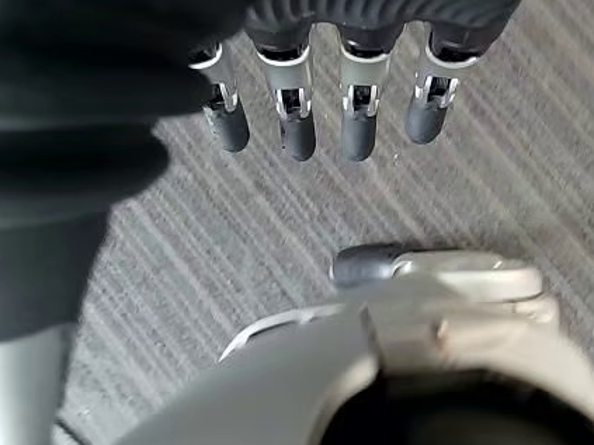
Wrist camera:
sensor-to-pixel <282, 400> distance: 0.129m.
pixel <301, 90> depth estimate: 0.177m.
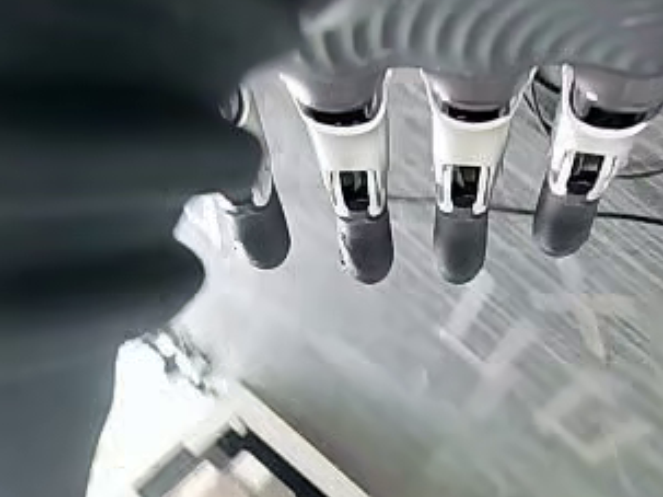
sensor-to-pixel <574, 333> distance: 1.205m.
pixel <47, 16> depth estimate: 0.058m.
